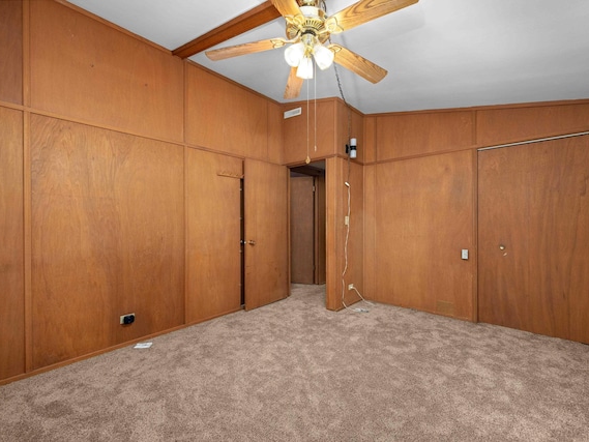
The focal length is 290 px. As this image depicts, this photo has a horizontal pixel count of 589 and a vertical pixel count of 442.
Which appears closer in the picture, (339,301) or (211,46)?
(211,46)

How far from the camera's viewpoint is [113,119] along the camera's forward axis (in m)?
2.77

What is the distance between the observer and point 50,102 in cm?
243

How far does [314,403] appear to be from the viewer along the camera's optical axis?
6.48 feet

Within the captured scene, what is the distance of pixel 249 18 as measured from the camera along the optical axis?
2390mm

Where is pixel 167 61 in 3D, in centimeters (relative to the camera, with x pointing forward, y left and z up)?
(312, 135, 169)

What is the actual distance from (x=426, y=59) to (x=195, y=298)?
3.42 m

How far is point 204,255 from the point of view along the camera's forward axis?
348cm

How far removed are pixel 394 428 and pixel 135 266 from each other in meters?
2.61

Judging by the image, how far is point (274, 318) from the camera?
3624mm

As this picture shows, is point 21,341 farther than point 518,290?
No

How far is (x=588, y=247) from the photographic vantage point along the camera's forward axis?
2.81m

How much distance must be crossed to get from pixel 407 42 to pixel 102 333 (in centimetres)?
372

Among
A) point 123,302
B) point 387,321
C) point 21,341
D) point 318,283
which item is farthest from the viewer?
point 318,283

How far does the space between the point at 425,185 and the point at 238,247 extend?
262 centimetres

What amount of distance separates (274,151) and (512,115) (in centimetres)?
297

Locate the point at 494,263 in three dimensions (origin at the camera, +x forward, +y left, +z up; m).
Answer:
(3.34, -2.35, -0.50)

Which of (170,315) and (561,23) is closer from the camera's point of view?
(561,23)

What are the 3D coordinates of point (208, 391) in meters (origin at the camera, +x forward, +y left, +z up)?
(2.13, 0.62, -1.24)

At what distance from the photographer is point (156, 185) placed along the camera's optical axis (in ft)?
10.1

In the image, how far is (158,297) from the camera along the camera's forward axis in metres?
3.09

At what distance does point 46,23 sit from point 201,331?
10.1 ft

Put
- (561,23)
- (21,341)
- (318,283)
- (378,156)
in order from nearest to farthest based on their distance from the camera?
1. (561,23)
2. (21,341)
3. (378,156)
4. (318,283)
